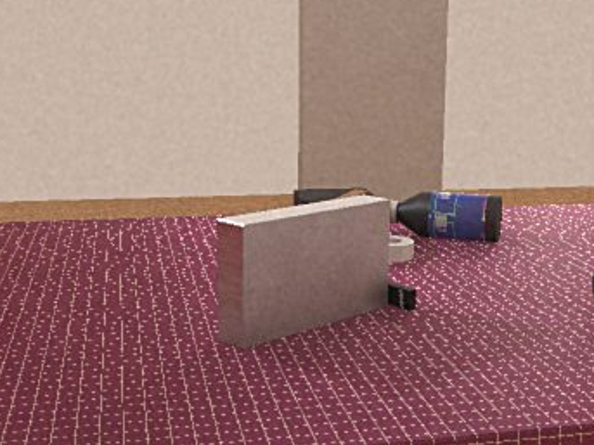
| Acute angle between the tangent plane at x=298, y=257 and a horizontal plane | 90° |
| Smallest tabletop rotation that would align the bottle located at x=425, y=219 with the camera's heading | 71° |
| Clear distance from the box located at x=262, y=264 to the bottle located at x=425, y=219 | 285 millimetres |
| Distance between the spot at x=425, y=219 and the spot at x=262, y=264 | 448 millimetres |
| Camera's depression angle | 11° |
